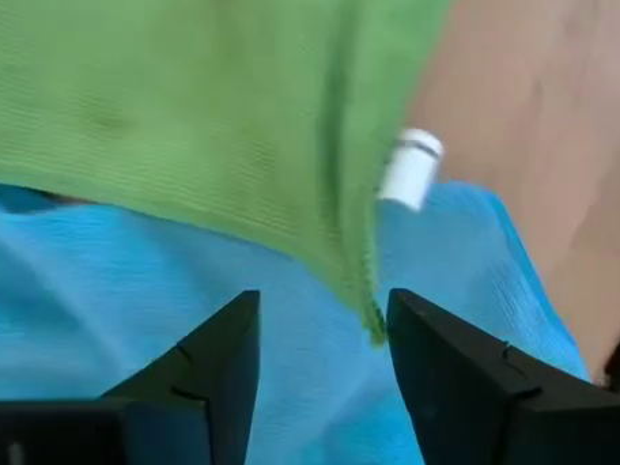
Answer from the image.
From the viewpoint of this photo, the point at (408, 29) is 164 millimeters away.
Between the point at (418, 373) and the point at (491, 112), the more distant from the lens is the point at (491, 112).
The straight-line distance between the point at (418, 373) and the point at (165, 41) is 138 millimeters.
